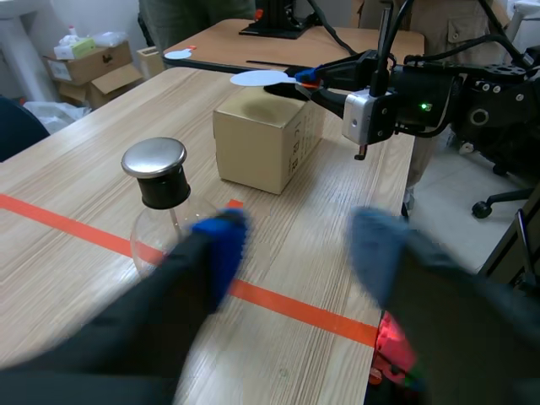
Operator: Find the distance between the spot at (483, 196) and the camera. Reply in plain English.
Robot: In camera coordinates, the spot at (483, 196) has a depth of 62.3 inches.
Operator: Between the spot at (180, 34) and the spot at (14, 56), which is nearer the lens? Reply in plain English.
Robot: Looking at the spot at (14, 56) and the spot at (180, 34), the camera sits closer to the spot at (180, 34).
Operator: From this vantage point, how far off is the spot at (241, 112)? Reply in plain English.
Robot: The spot at (241, 112) has a depth from the camera of 16.2 inches.
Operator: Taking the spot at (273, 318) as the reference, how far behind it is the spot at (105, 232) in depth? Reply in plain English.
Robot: In this image, the spot at (105, 232) is behind the spot at (273, 318) by roughly 3.3 inches.
